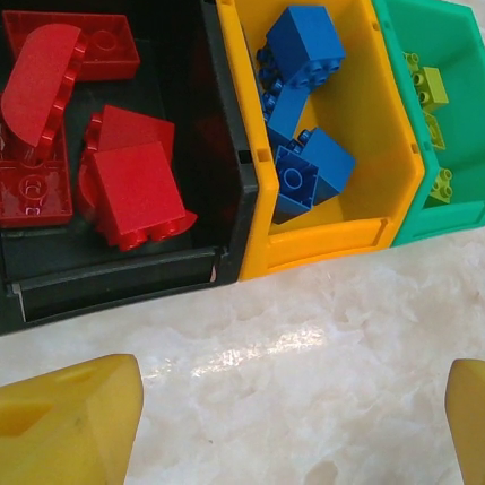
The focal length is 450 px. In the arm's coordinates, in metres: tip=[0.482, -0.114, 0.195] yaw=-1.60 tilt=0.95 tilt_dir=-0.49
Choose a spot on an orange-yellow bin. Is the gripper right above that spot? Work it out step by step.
Orange-yellow bin: at (357, 106)
Where the gripper would land: (115, 380)
Offset right in the picture ≈ 0.124 m
Offset up in the picture ≈ 0.182 m
Picture right, in the arm's axes = (cos(yaw), sin(yaw)) = (cos(-1.60), sin(-1.60)) = (-0.029, -1.000)
Picture up, in the arm's axes = (-sin(yaw), cos(yaw)) = (1.000, -0.029)
Move = offset right × picture right + offset up × picture up = 0.124 × (-0.029, -1.000) + 0.182 × (1.000, -0.029) = (0.178, -0.129) m
Target = tip + move = (0.482, -0.114) + (0.178, -0.129) = (0.660, -0.243) m
Distance to move = √(0.178² + (-0.129)²) = 0.220 m
Lined up (within 0.02 m)? 0.220 ≥ 0.02, so no
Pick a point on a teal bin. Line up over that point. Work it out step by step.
Teal bin: at (435, 29)
Where the gripper would land: (115, 380)
Offset right in the picture ≈ 0.194 m
Offset up in the picture ≈ 0.271 m
Picture right, in the arm's axes = (cos(yaw), sin(yaw)) = (cos(-1.60), sin(-1.60)) = (-0.029, -1.000)
Picture up, in the arm's axes = (-sin(yaw), cos(yaw)) = (1.000, -0.029)
Move = offset right × picture right + offset up × picture up = 0.194 × (-0.029, -1.000) + 0.271 × (1.000, -0.029) = (0.265, -0.202) m
Target = tip + move = (0.482, -0.114) + (0.265, -0.202) = (0.747, -0.316) m
Distance to move = √(0.265² + (-0.202)²) = 0.333 m
Already lined up (within 0.02 m)? 0.333 ≥ 0.02, so no
